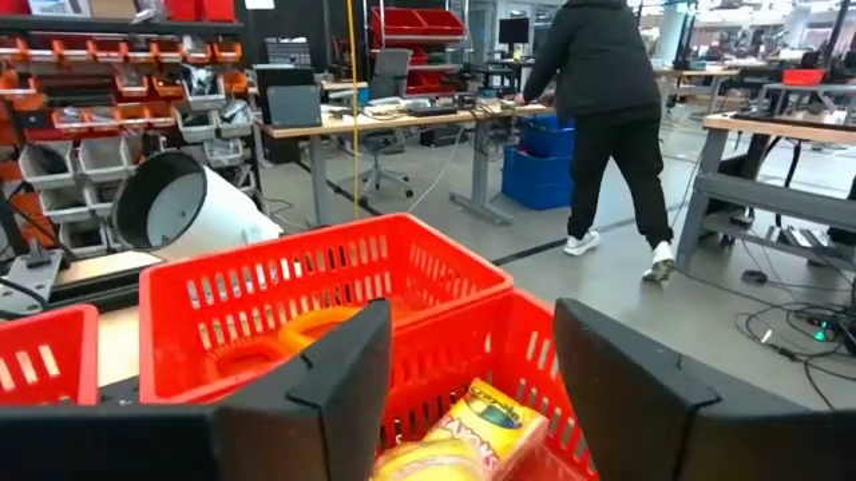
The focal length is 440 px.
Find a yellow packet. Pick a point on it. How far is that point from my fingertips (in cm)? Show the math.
Where the fingertips would meet: pixel (471, 316), depth ≈ 10.9 cm
Yellow packet: pixel (498, 425), depth ≈ 17.0 cm
Ahead = object depth − fingertip depth = 17.0 − 10.9 = 6.1 cm
Right of the fingertips ≈ 1.7 cm
Down from the fingertips ≈ 5.4 cm
Straight-line distance = √(ahead² + right² + down²) = √(6.1² + 1.7² + 5.4²) = 8.3 cm
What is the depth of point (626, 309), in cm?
209.5
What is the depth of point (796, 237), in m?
2.238
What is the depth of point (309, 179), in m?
3.966
